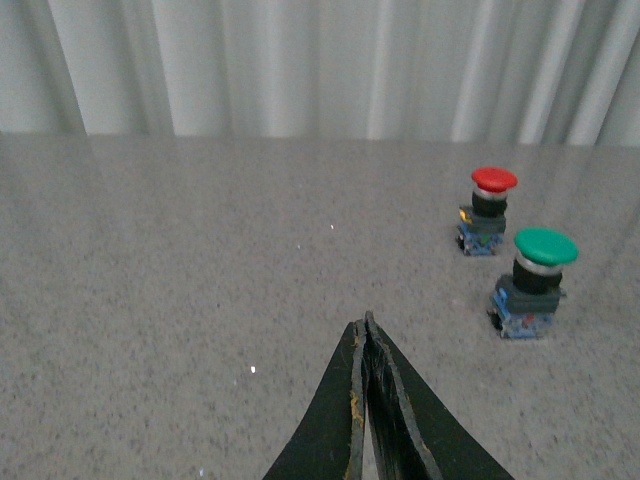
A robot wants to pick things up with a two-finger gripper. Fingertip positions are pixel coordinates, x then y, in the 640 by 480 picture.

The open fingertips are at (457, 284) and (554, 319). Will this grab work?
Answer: No

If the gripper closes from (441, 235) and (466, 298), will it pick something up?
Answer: No

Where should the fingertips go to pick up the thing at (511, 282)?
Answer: [[489, 263], [582, 293]]

